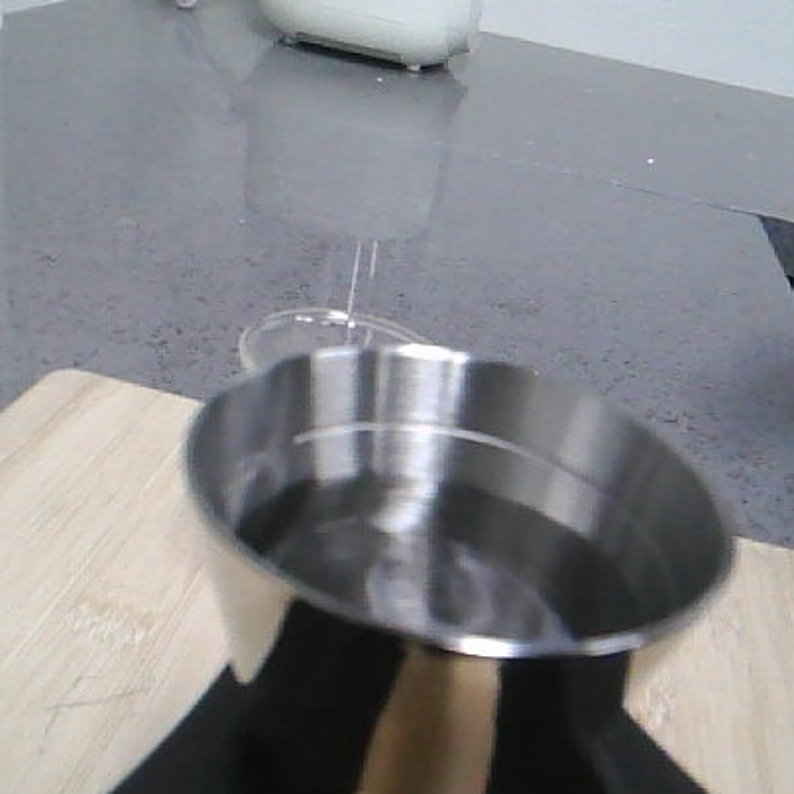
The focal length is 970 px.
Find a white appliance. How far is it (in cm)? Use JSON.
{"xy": [417, 34], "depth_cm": 87.3}
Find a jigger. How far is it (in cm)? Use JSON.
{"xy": [439, 525], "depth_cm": 10.6}
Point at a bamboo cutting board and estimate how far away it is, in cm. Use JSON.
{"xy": [6, 639], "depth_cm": 21.4}
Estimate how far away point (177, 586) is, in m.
0.237
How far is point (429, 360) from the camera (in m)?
0.102
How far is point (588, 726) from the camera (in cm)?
7.8
